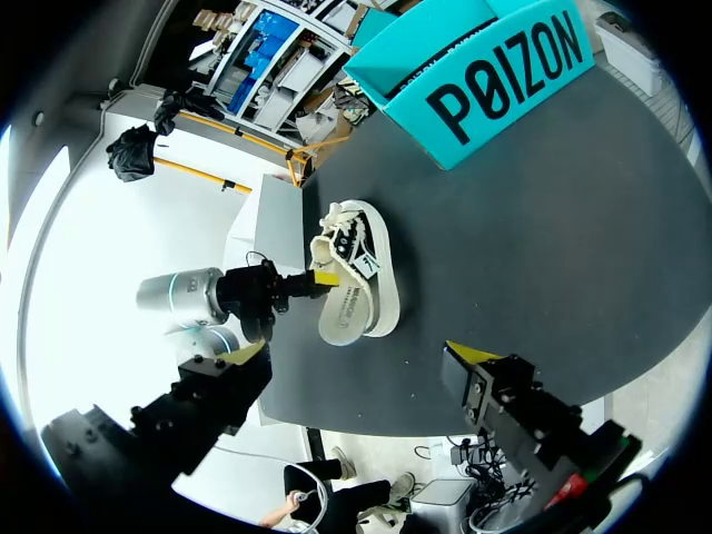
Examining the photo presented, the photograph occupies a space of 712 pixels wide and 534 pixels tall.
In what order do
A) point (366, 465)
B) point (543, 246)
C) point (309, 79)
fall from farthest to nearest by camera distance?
point (309, 79) > point (366, 465) > point (543, 246)

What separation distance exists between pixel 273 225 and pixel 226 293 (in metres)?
0.286

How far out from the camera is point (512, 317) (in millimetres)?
223

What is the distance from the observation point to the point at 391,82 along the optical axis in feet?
1.337

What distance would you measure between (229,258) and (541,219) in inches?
35.76

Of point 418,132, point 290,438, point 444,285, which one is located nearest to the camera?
point 418,132

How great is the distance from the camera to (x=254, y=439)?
1204 mm

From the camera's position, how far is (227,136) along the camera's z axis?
177.9cm

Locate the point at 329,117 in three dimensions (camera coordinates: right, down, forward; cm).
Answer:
(-29.3, -154.2, 208.2)

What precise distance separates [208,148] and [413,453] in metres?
2.852

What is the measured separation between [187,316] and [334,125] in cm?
243.7

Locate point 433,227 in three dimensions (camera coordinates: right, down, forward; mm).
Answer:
(111, -56, 331)

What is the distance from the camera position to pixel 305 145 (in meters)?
2.383

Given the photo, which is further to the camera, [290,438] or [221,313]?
[290,438]

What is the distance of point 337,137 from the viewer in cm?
201.4

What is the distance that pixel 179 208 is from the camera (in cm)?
149.0

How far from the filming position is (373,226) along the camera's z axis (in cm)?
35.6

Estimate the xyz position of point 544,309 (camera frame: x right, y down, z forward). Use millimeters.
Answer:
(206, 49, 195)

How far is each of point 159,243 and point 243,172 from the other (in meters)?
1.151

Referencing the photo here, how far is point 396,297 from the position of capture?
33.2cm

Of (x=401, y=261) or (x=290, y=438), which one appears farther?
(x=290, y=438)

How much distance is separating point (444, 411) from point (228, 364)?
0.941 feet

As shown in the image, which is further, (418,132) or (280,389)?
(280,389)
